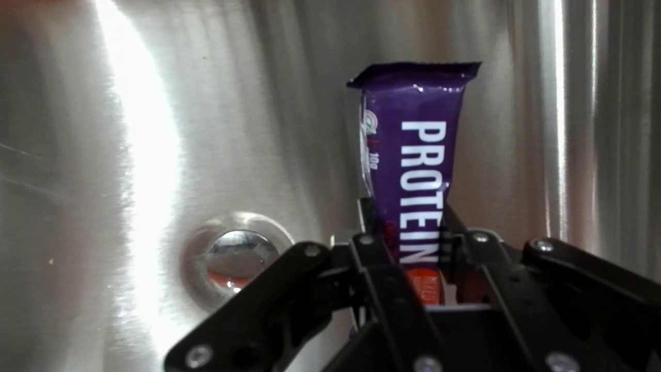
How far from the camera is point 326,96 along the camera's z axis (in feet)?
0.62

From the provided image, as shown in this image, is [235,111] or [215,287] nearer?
[235,111]

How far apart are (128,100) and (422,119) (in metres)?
0.15

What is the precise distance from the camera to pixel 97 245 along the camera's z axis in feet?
0.68

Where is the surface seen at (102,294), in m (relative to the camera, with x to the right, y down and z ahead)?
(-0.131, 0.064, 0.213)

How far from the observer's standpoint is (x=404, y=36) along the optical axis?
183 millimetres

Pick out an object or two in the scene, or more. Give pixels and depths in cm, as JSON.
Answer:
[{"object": "purple lunch bar", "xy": [421, 105], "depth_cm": 12.8}, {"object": "round drain", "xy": [240, 258], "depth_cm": 21.3}, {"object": "white letters", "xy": [423, 177], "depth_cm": 13.7}]

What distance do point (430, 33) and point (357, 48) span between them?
3.6 cm

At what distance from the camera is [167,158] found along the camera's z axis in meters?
0.20

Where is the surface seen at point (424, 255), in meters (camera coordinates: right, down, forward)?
(0.035, 0.029, 0.147)

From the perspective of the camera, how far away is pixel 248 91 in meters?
0.19

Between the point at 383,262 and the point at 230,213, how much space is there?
4.76 inches

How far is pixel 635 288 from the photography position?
10.0 cm

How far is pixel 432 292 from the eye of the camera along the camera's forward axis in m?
0.14

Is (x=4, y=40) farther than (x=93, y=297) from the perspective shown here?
No

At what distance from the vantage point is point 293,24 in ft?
0.59

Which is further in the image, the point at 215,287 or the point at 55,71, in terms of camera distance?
the point at 215,287

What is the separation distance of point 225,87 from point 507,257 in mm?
149
